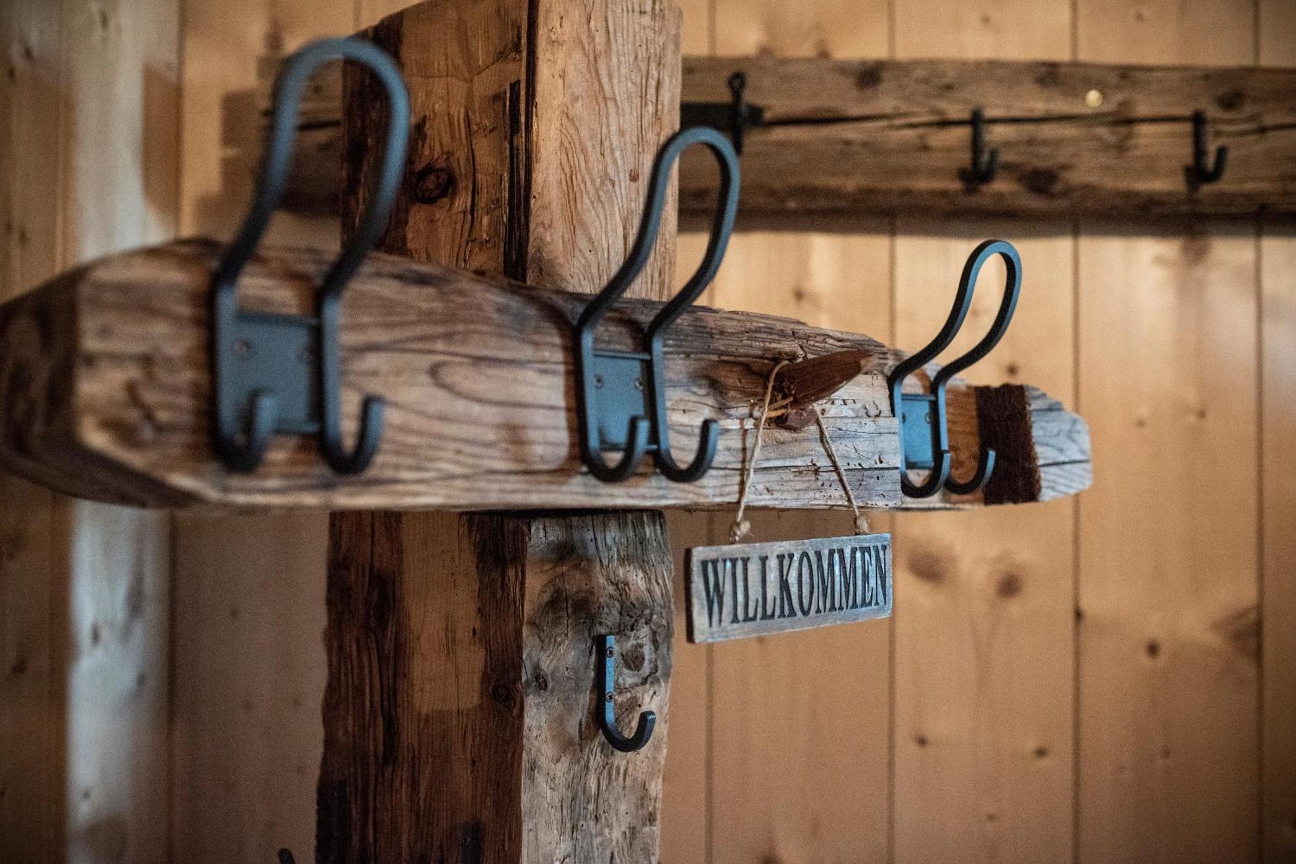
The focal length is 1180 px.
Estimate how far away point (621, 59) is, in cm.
66.3
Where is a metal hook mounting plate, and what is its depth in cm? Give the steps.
Position in the image: (271, 370)
Edges: (255, 313), (289, 433)
Apparent size = √((289 − 255)² + (433 − 313)²) = 125 px
Real size ≈ 5.0 cm
Depth = focal length × real size ÷ apparent size = 1180 × 5.0 ÷ 125 = 47.2 cm
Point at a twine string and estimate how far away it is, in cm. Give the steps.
Position in the image: (750, 463)
Edges: (733, 542), (779, 361)
Apparent size = √((779 − 733)² + (542 − 361)²) = 187 px
Real size ≈ 9.5 cm
Depth = focal length × real size ÷ apparent size = 1180 × 9.5 ÷ 187 = 59.9 cm
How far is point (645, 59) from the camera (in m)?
0.67
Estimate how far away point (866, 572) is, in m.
0.63
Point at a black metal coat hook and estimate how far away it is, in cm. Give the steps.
Position in the image: (297, 347)
Edges: (254, 467), (343, 39)
Apparent size = √((343 − 254)² + (467 − 39)²) = 437 px
Real size ≈ 17.1 cm
Depth = focal length × real size ÷ apparent size = 1180 × 17.1 ÷ 437 = 46.2 cm
